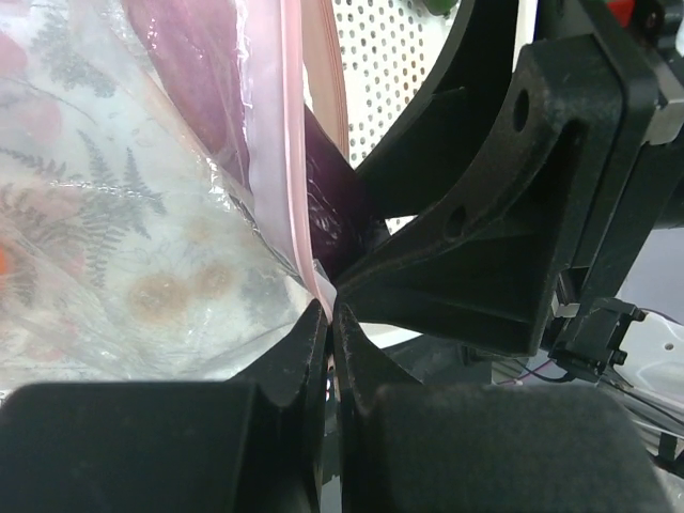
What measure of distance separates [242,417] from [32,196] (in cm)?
27.8

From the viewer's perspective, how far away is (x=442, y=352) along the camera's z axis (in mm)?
473

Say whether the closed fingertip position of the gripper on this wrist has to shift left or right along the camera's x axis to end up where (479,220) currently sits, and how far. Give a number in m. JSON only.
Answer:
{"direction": "right", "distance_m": 0.035}

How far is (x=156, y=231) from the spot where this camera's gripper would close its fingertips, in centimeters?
18.6

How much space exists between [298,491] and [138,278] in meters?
0.258

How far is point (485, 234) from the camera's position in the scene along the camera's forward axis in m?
0.102

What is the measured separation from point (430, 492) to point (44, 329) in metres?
0.314

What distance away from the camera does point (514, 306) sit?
0.128m

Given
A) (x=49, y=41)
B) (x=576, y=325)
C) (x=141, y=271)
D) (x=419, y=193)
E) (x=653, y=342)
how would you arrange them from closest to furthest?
(x=419, y=193)
(x=49, y=41)
(x=141, y=271)
(x=653, y=342)
(x=576, y=325)

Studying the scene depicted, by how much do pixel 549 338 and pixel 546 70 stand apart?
452 millimetres

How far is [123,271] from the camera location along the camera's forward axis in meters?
0.280

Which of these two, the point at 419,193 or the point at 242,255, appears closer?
the point at 419,193

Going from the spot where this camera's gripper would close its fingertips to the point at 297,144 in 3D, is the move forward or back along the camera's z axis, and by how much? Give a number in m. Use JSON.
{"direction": "back", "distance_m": 0.034}

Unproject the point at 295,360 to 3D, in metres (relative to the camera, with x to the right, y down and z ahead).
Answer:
(-0.008, 0.021, 0.090)

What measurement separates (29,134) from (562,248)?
0.912 ft

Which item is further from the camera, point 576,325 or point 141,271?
point 576,325

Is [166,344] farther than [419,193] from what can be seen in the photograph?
Yes

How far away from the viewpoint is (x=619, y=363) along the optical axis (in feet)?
1.327

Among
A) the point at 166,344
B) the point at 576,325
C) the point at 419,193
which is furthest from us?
the point at 576,325

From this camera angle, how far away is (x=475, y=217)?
0.323 ft

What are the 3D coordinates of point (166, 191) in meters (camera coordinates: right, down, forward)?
(-0.114, -0.047, 0.285)

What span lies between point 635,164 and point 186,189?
265 millimetres

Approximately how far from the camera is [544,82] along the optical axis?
7.3 cm

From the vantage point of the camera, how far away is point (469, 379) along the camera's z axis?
1.671ft

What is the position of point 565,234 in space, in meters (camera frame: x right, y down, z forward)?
(0.053, -0.006, 0.095)

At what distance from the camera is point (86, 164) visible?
0.257 m

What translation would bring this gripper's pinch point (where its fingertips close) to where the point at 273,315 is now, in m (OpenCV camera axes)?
(-0.049, 0.028, 0.200)
